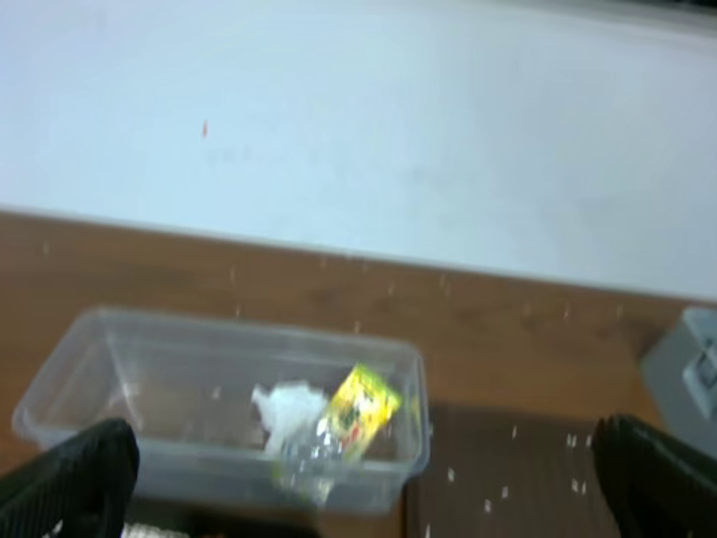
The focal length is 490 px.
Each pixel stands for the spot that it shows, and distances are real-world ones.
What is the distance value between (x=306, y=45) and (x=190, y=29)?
13.1 centimetres

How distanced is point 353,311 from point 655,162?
0.433 metres

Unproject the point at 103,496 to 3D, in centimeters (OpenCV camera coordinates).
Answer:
(-4.4, 4.0, 8.5)

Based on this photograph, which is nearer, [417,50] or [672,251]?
[417,50]

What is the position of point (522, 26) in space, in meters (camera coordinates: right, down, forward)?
(0.178, -0.264, 0.522)

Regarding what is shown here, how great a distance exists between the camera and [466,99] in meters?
0.575

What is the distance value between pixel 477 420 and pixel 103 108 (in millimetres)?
581

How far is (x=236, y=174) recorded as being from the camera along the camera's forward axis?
0.655 meters

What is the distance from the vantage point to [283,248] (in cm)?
71.4

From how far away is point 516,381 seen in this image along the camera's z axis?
0.574 meters

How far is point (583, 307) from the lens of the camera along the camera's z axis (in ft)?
2.291

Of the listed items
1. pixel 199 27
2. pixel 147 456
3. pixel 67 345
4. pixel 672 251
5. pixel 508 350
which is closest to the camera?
pixel 147 456

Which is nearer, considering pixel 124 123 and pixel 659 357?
pixel 659 357

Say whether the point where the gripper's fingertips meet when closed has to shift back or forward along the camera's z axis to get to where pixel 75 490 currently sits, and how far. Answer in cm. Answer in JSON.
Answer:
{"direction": "back", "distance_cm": 1.9}

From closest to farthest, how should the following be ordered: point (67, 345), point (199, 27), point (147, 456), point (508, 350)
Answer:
point (147, 456) < point (67, 345) < point (199, 27) < point (508, 350)

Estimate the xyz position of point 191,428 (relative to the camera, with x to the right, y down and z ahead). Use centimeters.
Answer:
(-16.1, 15.4, 47.2)

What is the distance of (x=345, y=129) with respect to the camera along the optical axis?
1.991 ft

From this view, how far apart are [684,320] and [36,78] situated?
32.31 inches

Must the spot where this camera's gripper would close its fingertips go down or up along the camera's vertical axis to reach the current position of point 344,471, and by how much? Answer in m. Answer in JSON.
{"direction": "down", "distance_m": 0.121}

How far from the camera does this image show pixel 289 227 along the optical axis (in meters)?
0.703

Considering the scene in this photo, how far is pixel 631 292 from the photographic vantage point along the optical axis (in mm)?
742

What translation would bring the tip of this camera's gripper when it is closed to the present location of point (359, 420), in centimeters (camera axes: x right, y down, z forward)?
(0.0, 11.0, 36.5)

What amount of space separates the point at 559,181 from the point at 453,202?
0.141 m

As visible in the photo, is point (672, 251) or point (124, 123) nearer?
point (124, 123)

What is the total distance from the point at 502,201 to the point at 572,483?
35.7 centimetres

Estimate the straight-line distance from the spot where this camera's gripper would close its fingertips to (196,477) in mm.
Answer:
346

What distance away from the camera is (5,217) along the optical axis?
688 mm
